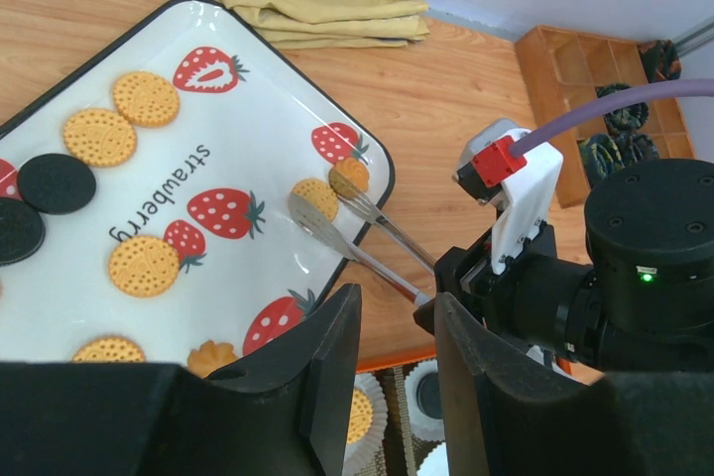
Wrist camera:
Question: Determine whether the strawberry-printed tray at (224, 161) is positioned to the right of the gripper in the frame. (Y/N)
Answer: N

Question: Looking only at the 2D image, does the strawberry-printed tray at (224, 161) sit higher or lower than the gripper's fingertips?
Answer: higher

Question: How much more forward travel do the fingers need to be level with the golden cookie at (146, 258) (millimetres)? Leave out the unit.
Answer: 117

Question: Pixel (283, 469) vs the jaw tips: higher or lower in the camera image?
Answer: lower

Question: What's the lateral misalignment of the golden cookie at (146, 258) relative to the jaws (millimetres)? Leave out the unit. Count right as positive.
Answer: -197

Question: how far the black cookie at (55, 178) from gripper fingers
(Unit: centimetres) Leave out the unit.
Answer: 30.6

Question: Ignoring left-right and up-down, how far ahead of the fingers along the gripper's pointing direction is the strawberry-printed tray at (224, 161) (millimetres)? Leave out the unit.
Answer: 219

